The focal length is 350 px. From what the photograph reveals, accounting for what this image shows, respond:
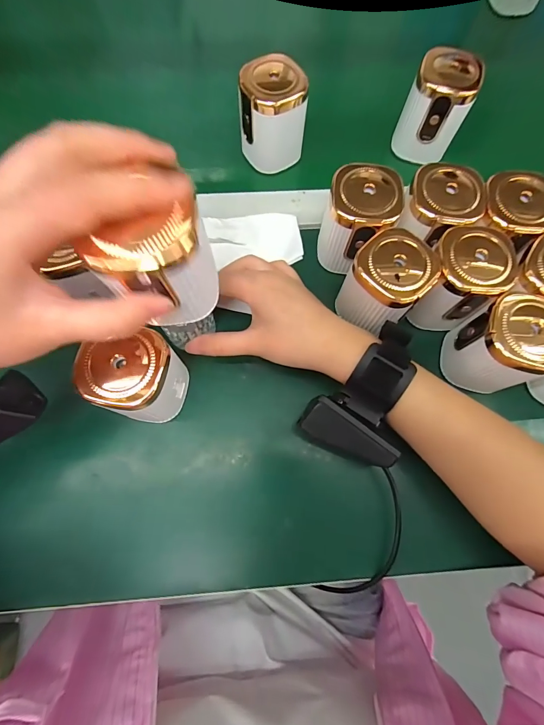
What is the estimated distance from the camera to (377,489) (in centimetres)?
25.9

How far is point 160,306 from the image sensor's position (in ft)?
0.542

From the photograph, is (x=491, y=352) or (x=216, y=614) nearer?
(x=491, y=352)

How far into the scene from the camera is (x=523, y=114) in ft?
3.239

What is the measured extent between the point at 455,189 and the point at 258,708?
1.231 ft

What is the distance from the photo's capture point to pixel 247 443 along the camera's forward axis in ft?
0.911

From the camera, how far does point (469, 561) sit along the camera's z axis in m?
0.253

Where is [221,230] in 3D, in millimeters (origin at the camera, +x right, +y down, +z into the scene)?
(-46, -119, 315)

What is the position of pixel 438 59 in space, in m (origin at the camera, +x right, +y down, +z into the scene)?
(0.142, -0.258, 0.297)

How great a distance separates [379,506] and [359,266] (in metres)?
0.175

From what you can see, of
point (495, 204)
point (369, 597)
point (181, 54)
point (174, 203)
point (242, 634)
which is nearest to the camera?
point (174, 203)

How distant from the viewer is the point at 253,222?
0.324 metres

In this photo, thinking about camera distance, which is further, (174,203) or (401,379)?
(401,379)

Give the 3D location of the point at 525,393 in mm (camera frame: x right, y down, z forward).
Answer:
(210, 26, 288)

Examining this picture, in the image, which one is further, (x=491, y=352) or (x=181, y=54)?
(x=181, y=54)

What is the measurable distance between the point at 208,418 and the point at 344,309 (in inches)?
5.71

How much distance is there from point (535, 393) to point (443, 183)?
182 millimetres

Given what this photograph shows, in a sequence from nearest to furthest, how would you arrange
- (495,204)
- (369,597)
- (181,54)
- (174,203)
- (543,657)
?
1. (174,203)
2. (543,657)
3. (495,204)
4. (369,597)
5. (181,54)

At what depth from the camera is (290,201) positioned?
336mm

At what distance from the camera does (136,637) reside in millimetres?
259

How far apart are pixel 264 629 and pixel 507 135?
1371mm

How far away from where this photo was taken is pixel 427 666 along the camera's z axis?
25.6cm
